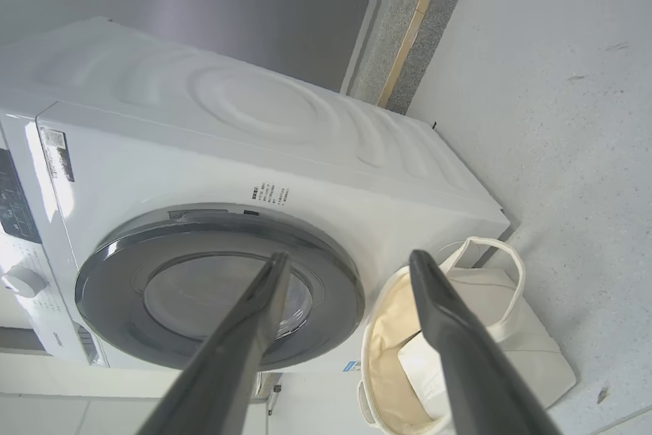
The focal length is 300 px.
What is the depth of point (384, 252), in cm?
54.1
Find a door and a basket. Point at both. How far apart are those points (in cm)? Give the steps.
Door: at (104, 302), depth: about 48.0 cm
Basket: at (533, 345), depth: about 42.0 cm
Difference in the image plane: about 66.4 cm
Depth difference = 48.0 - 42.0 = 6.0 cm
Straight-line distance = sqrt(difference in the image plane^2 + depth difference^2) = sqrt(66.4^2 + 6.0^2) = 66.7 cm
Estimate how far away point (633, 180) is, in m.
0.406
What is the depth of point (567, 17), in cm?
54.1
